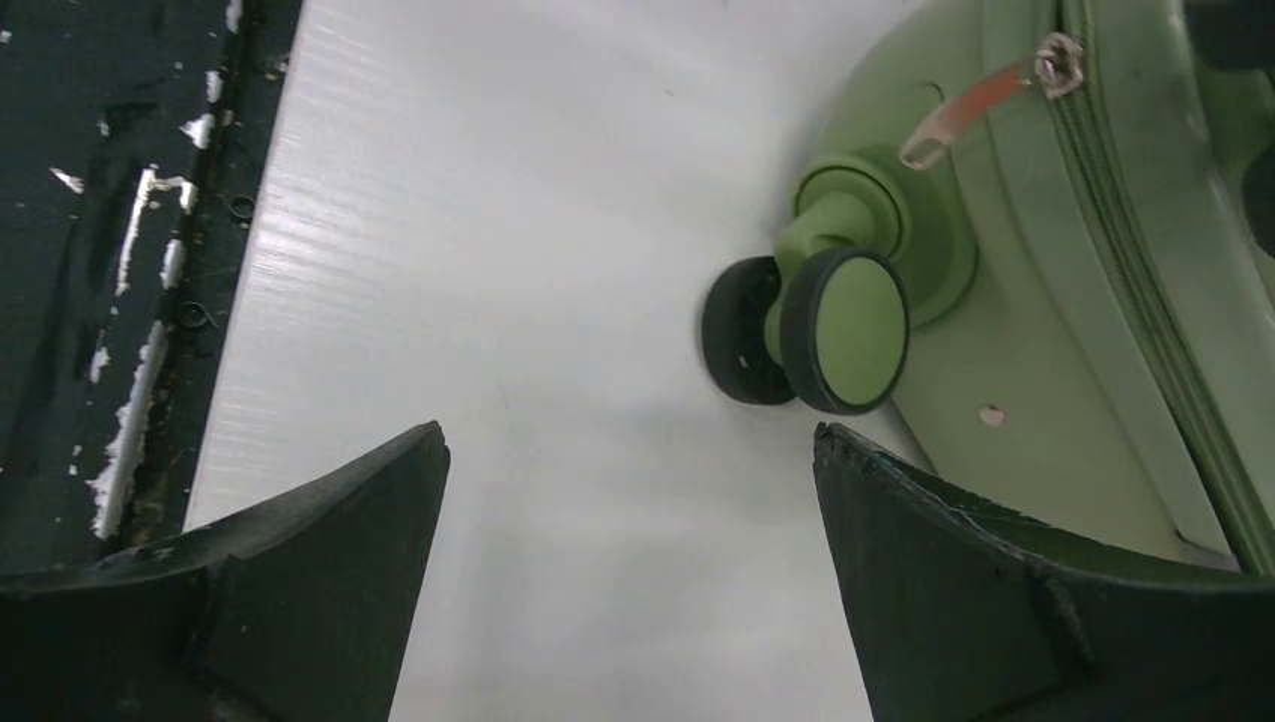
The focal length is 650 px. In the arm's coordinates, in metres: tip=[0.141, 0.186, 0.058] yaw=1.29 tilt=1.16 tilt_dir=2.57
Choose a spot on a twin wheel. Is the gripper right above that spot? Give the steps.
Twin wheel: at (842, 304)
Spot straight below the gripper: (531, 446)
Gap right in the picture ≈ 0.077 m
Gap up in the picture ≈ 0.043 m
Picture right, in the arm's axes = (cos(yaw), sin(yaw)) = (cos(1.29), sin(1.29)) = (0.277, 0.961)
Picture up, in the arm's axes = (-sin(yaw), cos(yaw)) = (-0.961, 0.277)
Move = gap right × picture right + gap up × picture up = 0.077 × (0.277, 0.961) + 0.043 × (-0.961, 0.277) = (-0.020, 0.086) m
Target = tip + move = (0.141, 0.186) + (-0.020, 0.086) = (0.121, 0.272) m
Distance to move = √((-0.020)² + 0.086²) = 0.088 m
Lined up (within 0.02 m)? 0.088 ≥ 0.02, so no
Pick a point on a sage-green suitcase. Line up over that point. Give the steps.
Sage-green suitcase: at (1015, 282)
Spot straight below the gripper: (531, 446)
Gap right in the picture ≈ 0.118 m
Gap up in the picture ≈ 0.050 m
Picture right, in the arm's axes = (cos(yaw), sin(yaw)) = (cos(1.29), sin(1.29)) = (0.277, 0.961)
Picture up, in the arm's axes = (-sin(yaw), cos(yaw)) = (-0.961, 0.277)
Move = gap right × picture right + gap up × picture up = 0.118 × (0.277, 0.961) + 0.050 × (-0.961, 0.277) = (-0.015, 0.127) m
Target = tip + move = (0.141, 0.186) + (-0.015, 0.127) = (0.126, 0.313) m
Distance to move = √((-0.015)² + 0.127²) = 0.128 m
Lined up before moving (within 0.02 m)? 0.128 ≥ 0.02, so no
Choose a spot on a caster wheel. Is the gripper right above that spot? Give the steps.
Caster wheel: at (746, 372)
Spot straight below the gripper: (531, 446)
Gap right in the picture ≈ 0.073 m
Gap up in the picture ≈ 0.027 m
Picture right, in the arm's axes = (cos(yaw), sin(yaw)) = (cos(1.29), sin(1.29)) = (0.277, 0.961)
Picture up, in the arm's axes = (-sin(yaw), cos(yaw)) = (-0.961, 0.277)
Move = gap right × picture right + gap up × picture up = 0.073 × (0.277, 0.961) + 0.027 × (-0.961, 0.277) = (-0.006, 0.078) m
Target = tip + move = (0.141, 0.186) + (-0.006, 0.078) = (0.135, 0.264) m
Distance to move = √((-0.006)² + 0.078²) = 0.078 m
Lined up (within 0.02 m)? 0.078 ≥ 0.02, so no
